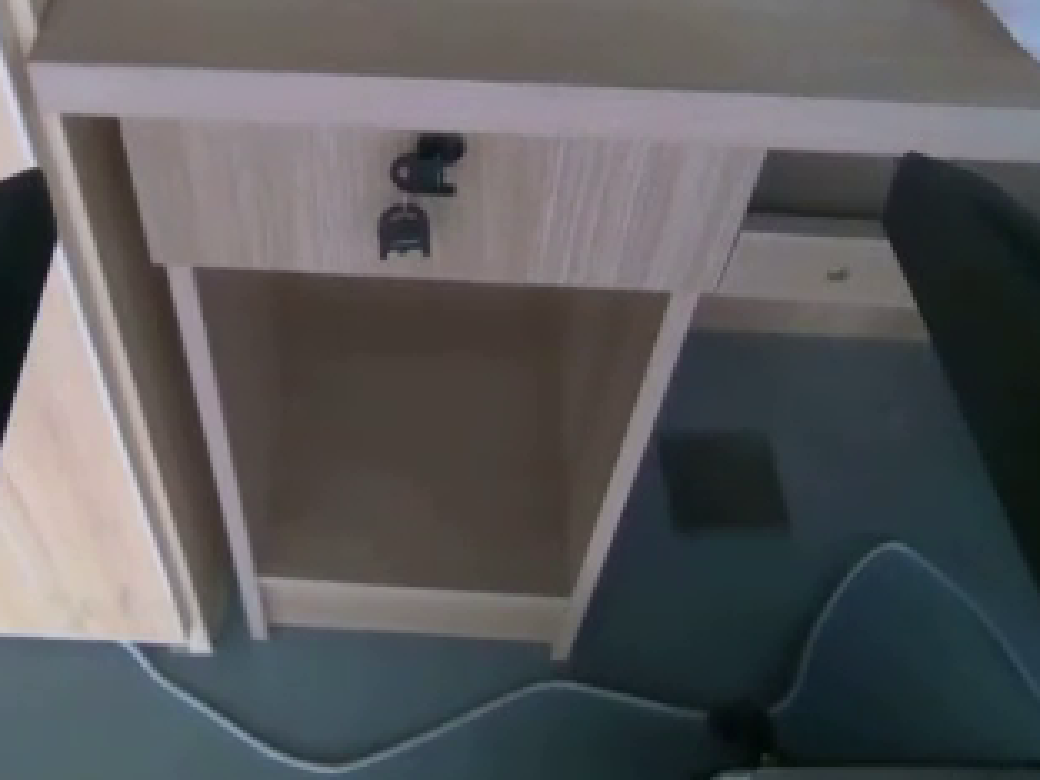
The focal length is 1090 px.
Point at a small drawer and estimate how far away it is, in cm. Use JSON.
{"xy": [575, 211], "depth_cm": 52.2}
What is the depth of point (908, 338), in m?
1.187
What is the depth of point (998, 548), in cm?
104.6
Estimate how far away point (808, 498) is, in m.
1.072
